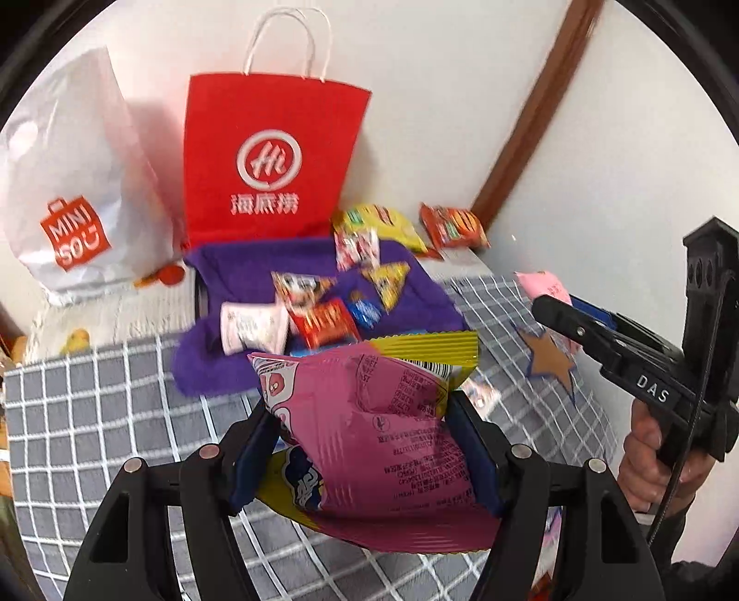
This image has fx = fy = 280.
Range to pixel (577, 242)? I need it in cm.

approximately 50.0 cm

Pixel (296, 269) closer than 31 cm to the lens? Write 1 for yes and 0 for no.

0

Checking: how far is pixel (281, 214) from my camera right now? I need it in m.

approximately 0.378 m

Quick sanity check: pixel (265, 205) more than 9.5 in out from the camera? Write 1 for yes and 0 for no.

1

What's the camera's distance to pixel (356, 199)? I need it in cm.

approximately 54.6 cm

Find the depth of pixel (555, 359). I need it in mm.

approximately 442 mm

